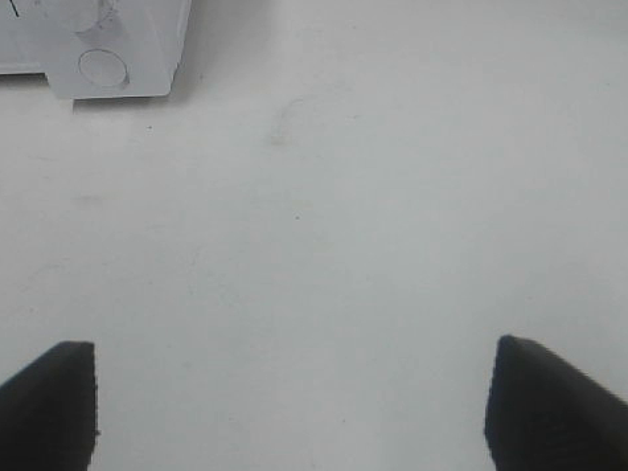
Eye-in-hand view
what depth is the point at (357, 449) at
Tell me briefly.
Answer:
The range from the camera to the point at (357, 449) is 36.0 cm.
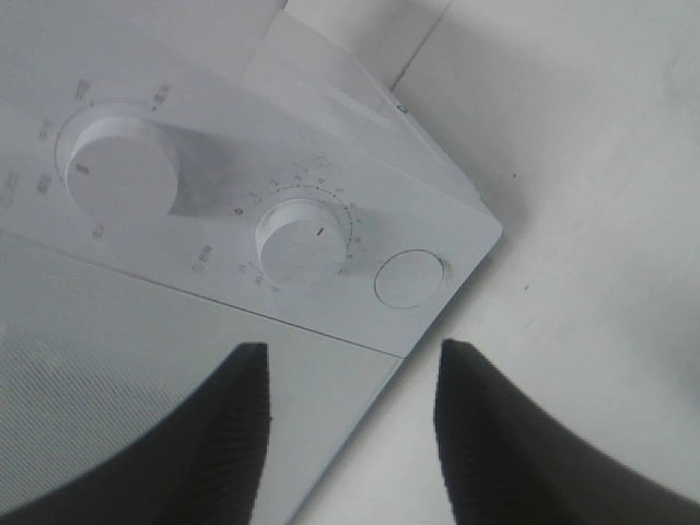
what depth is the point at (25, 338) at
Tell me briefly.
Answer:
The range from the camera to the point at (25, 338) is 23.8 cm.
